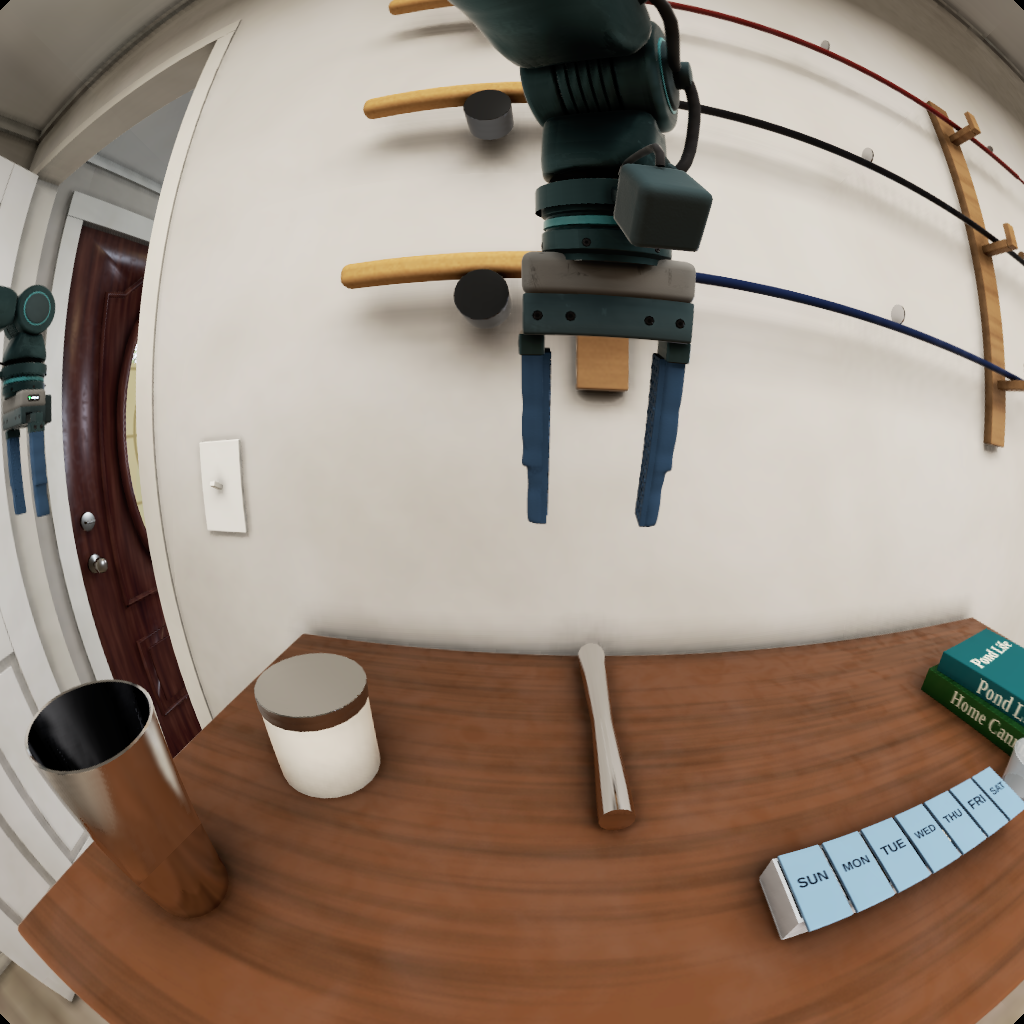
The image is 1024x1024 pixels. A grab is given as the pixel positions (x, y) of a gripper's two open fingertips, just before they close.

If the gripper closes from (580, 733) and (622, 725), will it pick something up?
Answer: Yes

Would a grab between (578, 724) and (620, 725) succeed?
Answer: Yes

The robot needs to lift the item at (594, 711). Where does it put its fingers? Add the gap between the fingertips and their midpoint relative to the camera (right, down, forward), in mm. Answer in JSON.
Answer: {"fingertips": [[576, 727], [623, 726]], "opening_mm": 40, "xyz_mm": [73, 179, 324]}

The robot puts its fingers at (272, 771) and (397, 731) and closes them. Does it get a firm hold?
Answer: No

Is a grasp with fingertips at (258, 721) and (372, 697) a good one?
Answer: Yes

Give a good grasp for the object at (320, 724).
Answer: [[259, 726], [376, 704]]

